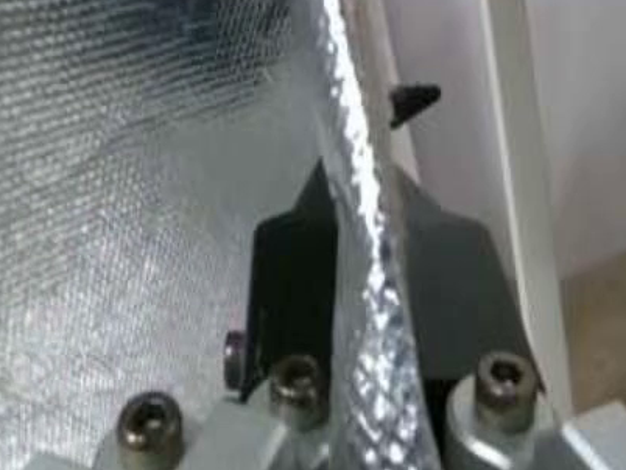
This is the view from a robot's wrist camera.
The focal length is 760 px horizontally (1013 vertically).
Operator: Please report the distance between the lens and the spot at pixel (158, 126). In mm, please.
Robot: Around 176 mm.
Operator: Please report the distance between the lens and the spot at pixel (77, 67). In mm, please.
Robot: Around 166 mm.
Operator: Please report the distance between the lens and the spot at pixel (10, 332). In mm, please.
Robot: Around 170 mm.
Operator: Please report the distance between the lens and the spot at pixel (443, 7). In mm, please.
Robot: Around 1403 mm.
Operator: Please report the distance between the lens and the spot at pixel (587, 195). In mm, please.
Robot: Around 1463 mm.
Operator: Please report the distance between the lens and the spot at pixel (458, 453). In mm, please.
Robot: Around 95 mm.
